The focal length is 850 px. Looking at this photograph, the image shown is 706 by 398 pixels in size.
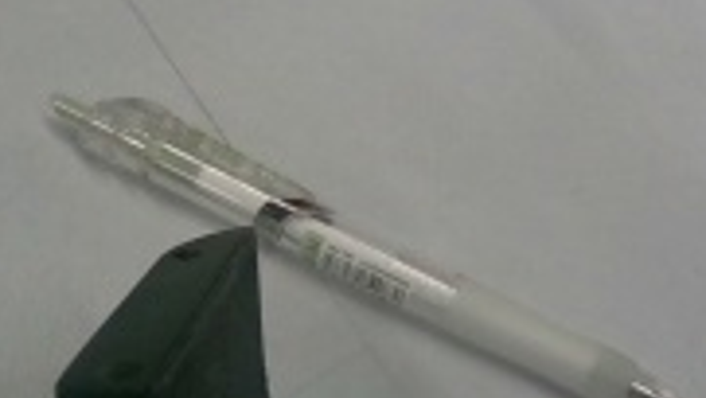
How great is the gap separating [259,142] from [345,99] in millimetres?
23

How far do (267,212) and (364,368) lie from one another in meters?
0.037

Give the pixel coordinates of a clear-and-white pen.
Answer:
[384, 275]

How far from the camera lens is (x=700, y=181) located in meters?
0.193

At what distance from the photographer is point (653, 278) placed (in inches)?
7.10

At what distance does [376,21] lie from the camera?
0.697 ft

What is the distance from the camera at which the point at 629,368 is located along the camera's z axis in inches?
6.35

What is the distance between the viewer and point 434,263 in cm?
17.5

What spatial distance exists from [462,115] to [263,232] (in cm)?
5.6

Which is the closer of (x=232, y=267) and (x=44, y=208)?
(x=232, y=267)

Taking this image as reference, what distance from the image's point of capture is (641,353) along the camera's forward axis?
0.172m

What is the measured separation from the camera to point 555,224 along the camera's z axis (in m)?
0.186

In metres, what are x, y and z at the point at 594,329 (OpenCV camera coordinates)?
(0.051, 0.028, 0.174)

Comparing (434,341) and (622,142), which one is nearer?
(434,341)

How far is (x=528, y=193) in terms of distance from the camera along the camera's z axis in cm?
19.0

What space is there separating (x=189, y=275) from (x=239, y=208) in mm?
92

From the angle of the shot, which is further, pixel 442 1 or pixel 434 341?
pixel 442 1

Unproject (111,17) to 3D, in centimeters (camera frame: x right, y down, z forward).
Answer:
(-5.7, -4.3, 21.0)
